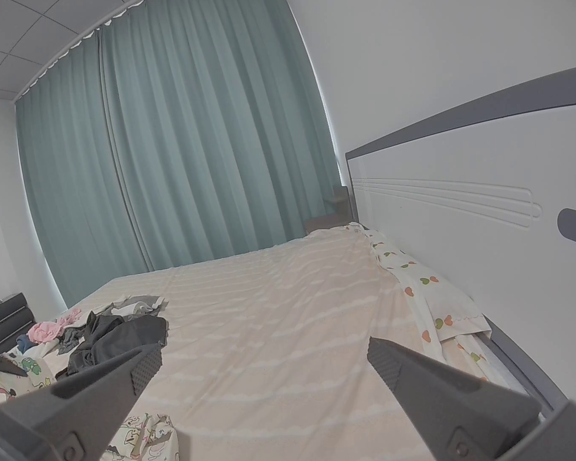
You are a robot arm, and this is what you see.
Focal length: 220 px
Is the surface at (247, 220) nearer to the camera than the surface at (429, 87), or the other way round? the surface at (429, 87)
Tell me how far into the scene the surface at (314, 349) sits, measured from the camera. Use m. 0.4 m
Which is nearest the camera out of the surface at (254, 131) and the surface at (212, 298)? the surface at (212, 298)
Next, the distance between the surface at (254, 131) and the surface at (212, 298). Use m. 1.2 m
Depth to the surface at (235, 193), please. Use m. 1.6 m
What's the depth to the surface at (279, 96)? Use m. 1.5 m
